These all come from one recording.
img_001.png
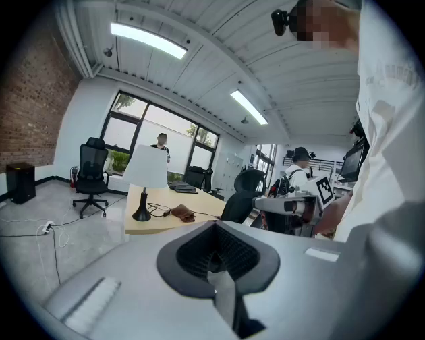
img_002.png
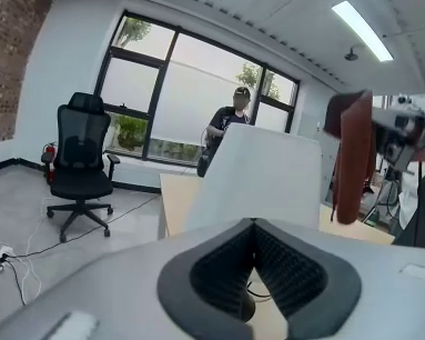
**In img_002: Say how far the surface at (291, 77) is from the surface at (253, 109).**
Best guess: 116 cm.

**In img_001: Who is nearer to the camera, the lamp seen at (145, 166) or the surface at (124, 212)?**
The lamp seen at (145, 166) is in front.

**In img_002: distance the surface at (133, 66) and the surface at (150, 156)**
About 142 cm, straight-line.

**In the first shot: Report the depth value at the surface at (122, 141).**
207 cm from the camera.

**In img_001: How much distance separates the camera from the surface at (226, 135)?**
374 cm or so.

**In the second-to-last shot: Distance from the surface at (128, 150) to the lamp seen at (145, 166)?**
About 268 cm.

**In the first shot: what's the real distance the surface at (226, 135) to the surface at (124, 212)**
roughly 380 cm

